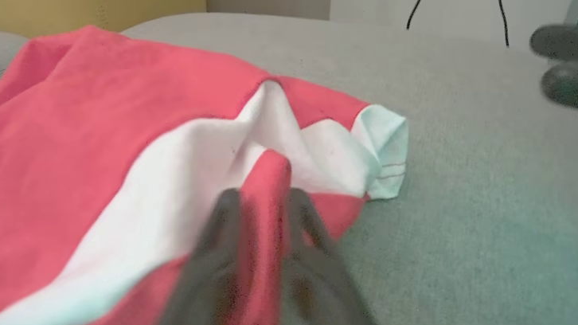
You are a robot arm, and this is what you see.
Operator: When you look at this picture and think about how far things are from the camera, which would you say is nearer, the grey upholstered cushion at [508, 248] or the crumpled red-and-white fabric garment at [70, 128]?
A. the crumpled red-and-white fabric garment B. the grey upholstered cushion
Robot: A.
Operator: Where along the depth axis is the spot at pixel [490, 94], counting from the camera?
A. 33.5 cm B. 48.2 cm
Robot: A.
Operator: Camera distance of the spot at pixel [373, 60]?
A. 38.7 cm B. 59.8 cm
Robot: A.
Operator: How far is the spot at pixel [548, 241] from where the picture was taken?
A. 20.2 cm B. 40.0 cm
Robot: A.
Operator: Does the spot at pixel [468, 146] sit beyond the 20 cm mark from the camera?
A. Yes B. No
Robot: A.
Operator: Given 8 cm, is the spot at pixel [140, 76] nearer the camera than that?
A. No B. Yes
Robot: A.
